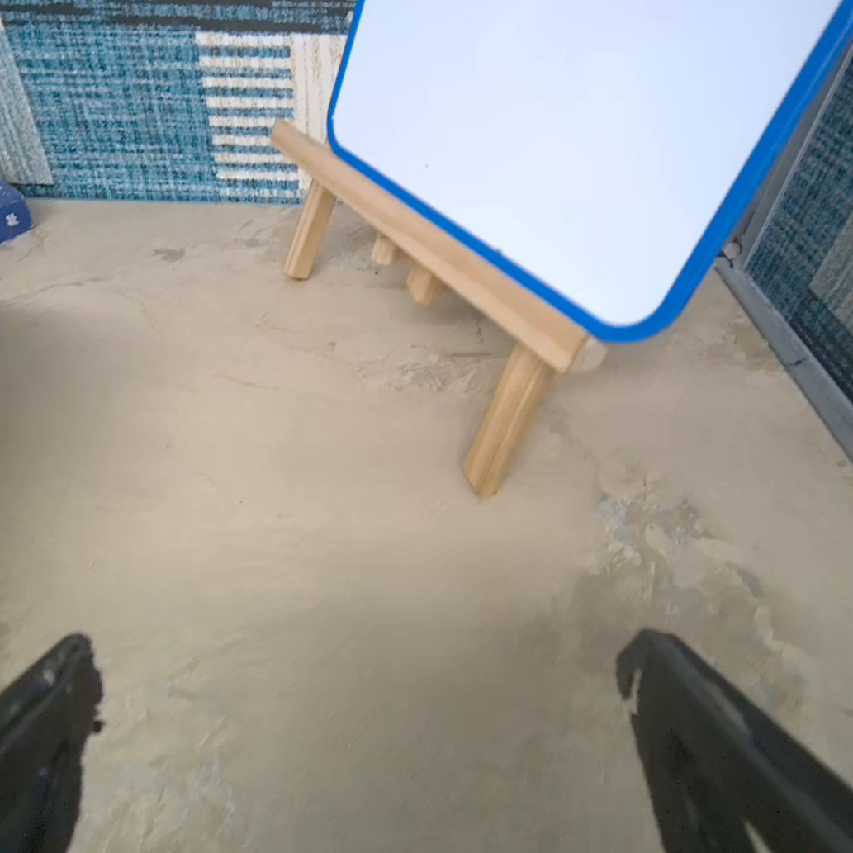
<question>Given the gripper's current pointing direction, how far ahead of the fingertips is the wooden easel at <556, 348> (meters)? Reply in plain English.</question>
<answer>The along-axis distance from the fingertips to the wooden easel at <556, 348> works out to 0.106 m.</answer>
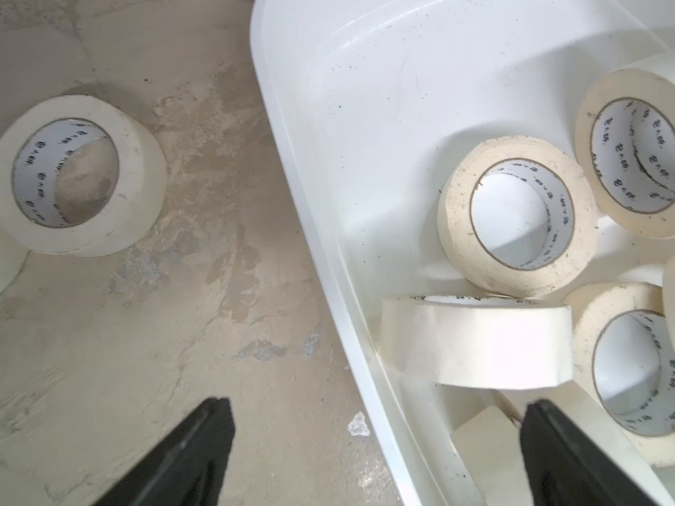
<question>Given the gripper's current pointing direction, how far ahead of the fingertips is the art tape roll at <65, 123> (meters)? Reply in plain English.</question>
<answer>The along-axis distance from the fingertips to the art tape roll at <65, 123> works out to 0.214 m.</answer>
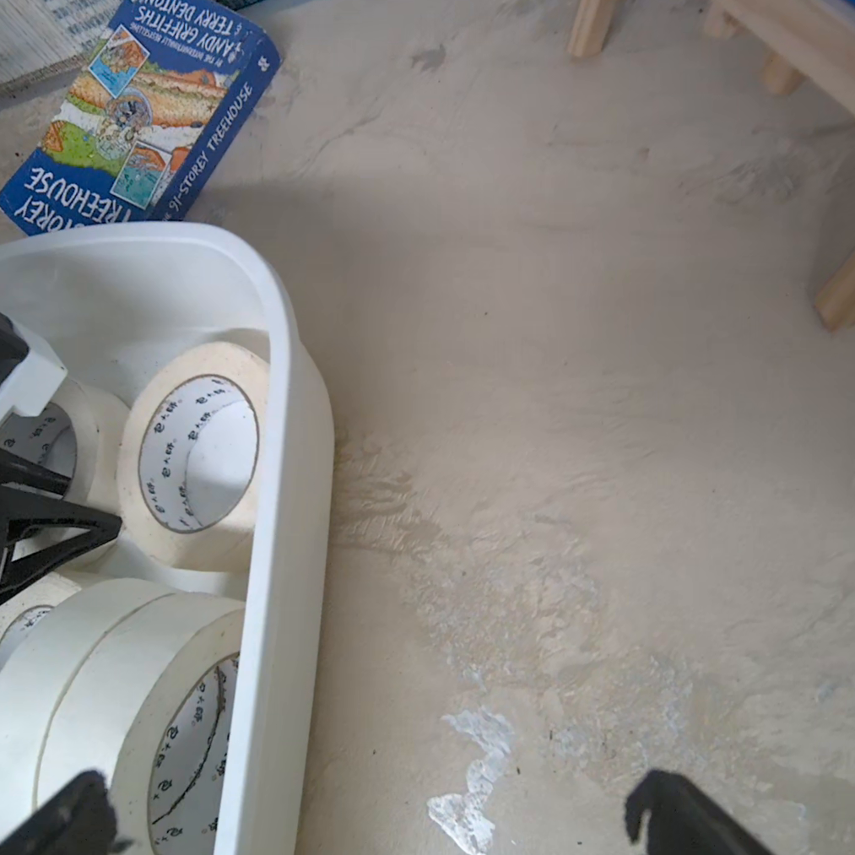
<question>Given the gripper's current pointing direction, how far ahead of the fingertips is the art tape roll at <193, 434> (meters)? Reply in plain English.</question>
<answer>The along-axis distance from the fingertips to the art tape roll at <193, 434> works out to 0.266 m.</answer>
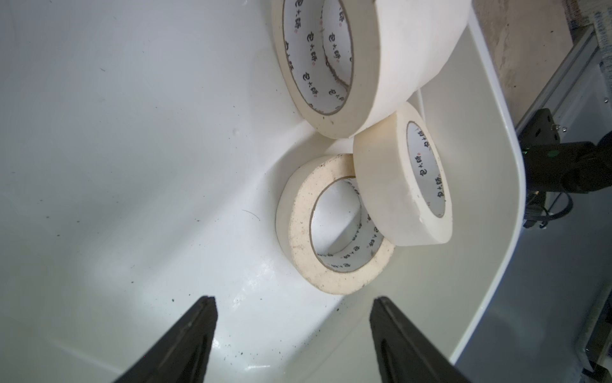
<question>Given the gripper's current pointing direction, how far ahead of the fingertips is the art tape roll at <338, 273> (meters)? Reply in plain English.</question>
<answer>The along-axis distance from the fingertips to the art tape roll at <338, 273> works out to 0.073 m.</answer>
